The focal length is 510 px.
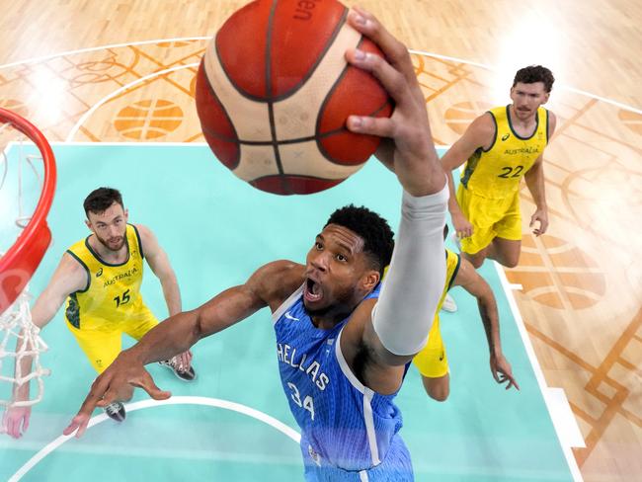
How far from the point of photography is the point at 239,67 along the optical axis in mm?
1199

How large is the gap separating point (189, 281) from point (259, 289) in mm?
1892

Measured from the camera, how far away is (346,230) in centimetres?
191

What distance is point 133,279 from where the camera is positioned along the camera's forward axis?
2848mm

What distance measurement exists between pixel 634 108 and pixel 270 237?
4985mm

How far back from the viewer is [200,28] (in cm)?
784

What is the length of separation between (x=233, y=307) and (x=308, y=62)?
3.94ft

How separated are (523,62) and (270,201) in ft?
14.8

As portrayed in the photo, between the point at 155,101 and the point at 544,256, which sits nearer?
the point at 544,256

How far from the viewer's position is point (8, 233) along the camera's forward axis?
2.36 meters

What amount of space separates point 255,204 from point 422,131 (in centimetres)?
361

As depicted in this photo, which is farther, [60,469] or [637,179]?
[637,179]

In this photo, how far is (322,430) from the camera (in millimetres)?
2049

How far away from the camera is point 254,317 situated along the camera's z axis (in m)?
3.64

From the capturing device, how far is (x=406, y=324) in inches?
47.0

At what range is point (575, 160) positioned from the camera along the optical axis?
5.29 meters

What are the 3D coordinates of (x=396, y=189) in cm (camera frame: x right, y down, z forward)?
(70, -48, 474)

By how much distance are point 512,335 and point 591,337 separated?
608 millimetres

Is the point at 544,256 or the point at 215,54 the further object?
the point at 544,256

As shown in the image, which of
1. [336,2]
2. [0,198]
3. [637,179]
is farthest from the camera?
[637,179]

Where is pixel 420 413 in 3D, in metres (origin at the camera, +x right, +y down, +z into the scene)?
(0.61, 1.06, 3.13)

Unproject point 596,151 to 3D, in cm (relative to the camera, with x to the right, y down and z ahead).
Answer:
(293, -95, 541)

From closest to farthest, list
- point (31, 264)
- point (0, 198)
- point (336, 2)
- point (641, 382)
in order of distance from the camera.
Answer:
point (336, 2), point (31, 264), point (641, 382), point (0, 198)
